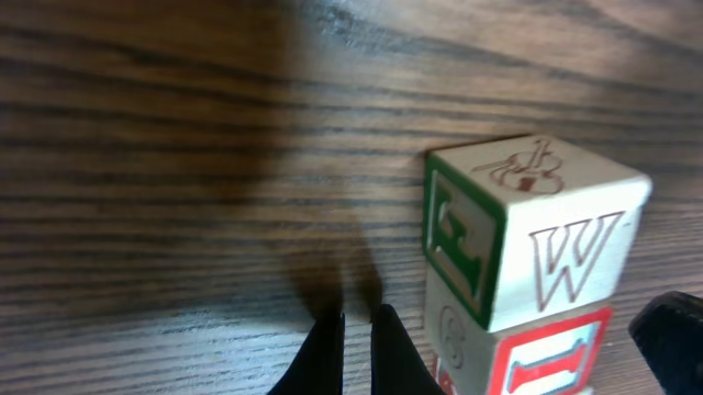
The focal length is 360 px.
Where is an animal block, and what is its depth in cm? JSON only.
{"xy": [533, 202], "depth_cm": 5.9}
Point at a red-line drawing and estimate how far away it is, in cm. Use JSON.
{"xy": [523, 173], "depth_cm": 6.8}
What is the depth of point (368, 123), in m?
0.075
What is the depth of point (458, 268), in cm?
7.6
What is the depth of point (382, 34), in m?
0.068
